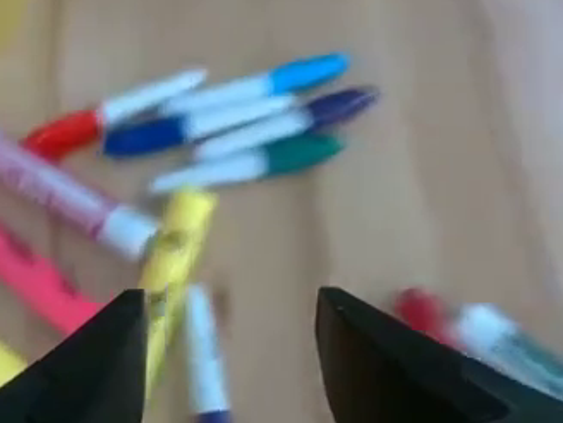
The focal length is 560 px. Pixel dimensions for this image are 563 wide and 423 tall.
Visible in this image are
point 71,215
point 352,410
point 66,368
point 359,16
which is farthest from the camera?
point 359,16

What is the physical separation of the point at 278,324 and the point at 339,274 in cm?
3.4

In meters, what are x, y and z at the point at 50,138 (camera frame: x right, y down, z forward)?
(-0.100, -0.032, 0.230)

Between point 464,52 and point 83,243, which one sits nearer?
point 83,243

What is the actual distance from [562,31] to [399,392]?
0.932ft

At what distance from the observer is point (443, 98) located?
28.2 centimetres

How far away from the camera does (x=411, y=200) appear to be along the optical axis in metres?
0.26

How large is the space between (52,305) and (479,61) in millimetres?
231

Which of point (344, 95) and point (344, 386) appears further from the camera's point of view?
point (344, 95)

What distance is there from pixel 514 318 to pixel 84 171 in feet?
0.63

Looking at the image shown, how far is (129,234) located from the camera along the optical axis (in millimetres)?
216

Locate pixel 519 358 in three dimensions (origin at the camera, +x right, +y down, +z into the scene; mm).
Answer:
(93, 59, 238)

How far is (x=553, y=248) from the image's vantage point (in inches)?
10.35

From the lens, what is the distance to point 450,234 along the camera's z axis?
0.26 meters

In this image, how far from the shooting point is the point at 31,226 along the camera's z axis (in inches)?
8.83

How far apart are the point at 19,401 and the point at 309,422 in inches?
6.88

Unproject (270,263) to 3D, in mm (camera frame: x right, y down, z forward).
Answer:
(-6, 22, 239)

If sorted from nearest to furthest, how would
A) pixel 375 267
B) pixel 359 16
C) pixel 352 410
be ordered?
pixel 352 410 → pixel 375 267 → pixel 359 16

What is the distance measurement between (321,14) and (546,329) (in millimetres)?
176

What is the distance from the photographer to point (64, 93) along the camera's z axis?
0.25 metres

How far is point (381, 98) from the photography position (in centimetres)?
27.7

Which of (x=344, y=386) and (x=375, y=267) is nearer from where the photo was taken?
(x=344, y=386)

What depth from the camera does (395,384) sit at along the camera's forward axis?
0.08m
